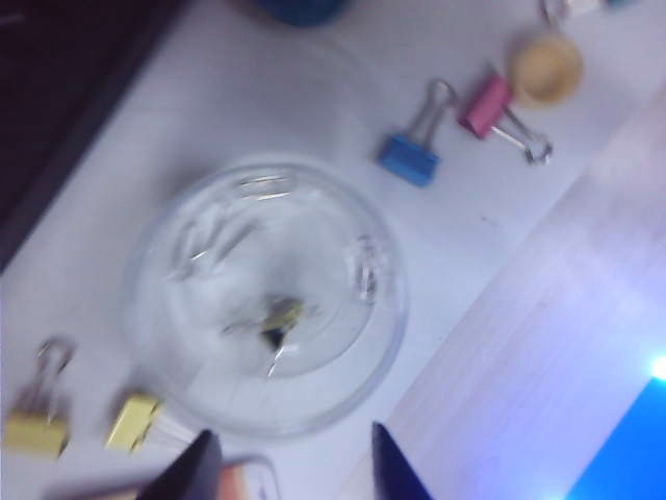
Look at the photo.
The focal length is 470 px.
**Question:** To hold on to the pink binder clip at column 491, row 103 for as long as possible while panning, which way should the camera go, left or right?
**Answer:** right

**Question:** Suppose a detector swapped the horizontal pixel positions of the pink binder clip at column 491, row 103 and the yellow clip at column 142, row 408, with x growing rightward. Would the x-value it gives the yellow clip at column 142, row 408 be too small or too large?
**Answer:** too large

